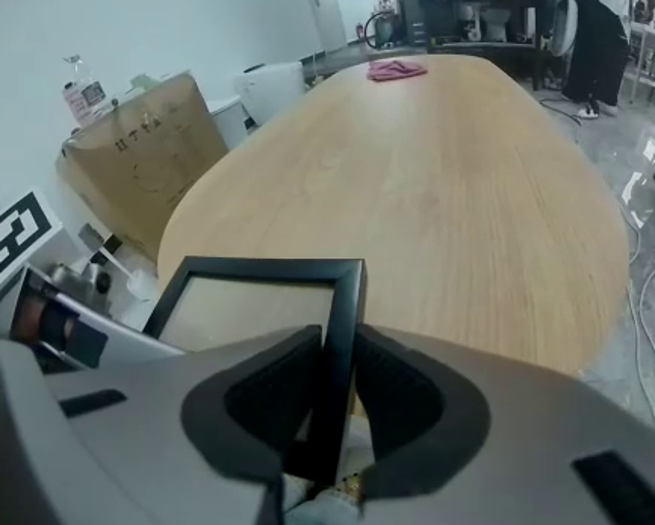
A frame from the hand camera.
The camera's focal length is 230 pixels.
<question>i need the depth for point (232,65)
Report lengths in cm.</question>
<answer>Its depth is about 146 centimeters.</answer>
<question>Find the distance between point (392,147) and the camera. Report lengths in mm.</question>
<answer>Its depth is about 224 millimeters.</answer>
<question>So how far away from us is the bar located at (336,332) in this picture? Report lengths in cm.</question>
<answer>That's 12 centimeters.</answer>
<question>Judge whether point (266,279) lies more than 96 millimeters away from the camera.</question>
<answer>Yep</answer>
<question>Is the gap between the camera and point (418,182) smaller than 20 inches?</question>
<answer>Yep</answer>
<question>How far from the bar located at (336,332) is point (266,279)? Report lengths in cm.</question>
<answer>About 5 centimeters apart.</answer>
